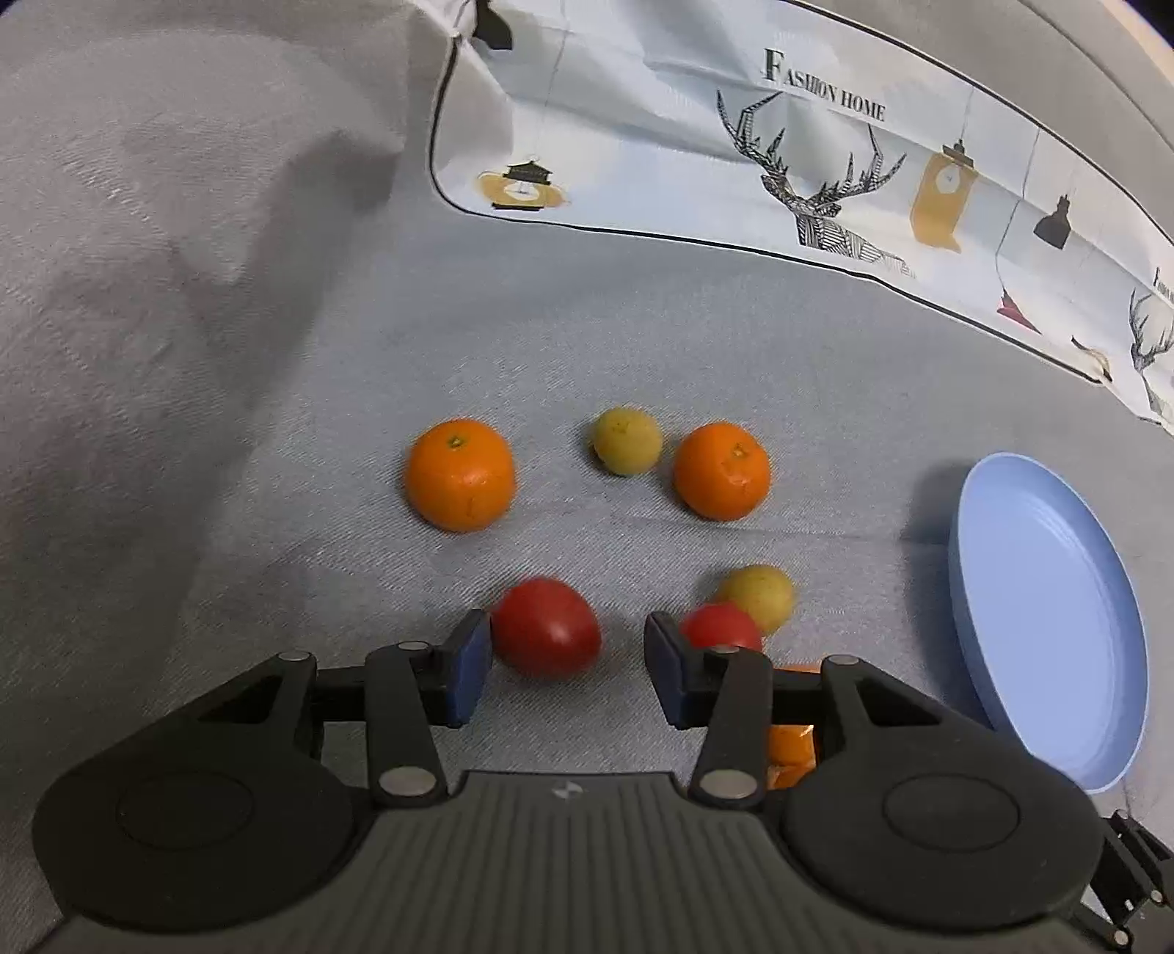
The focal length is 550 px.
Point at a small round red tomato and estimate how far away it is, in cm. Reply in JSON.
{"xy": [544, 627], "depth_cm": 14.6}
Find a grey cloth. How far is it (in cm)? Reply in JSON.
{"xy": [246, 296], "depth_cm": 13.3}
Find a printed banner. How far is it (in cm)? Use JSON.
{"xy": [776, 127], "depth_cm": 35.2}
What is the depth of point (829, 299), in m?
0.31
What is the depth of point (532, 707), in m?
0.16
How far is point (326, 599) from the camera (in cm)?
15.8
